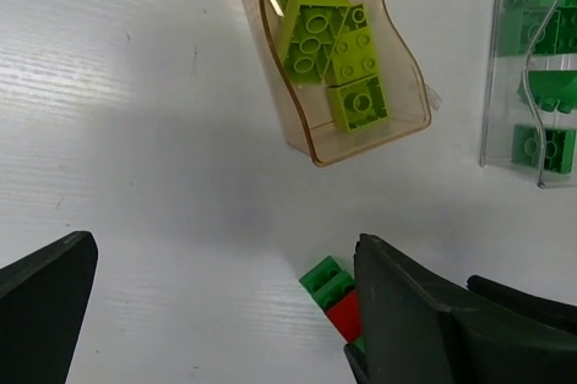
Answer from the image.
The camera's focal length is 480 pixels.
the green brick at (355, 102) horizontal offset from tool tip: 0.088 meters right
fingertips to the green brick at (355, 102) along approach axis: 0.178 meters
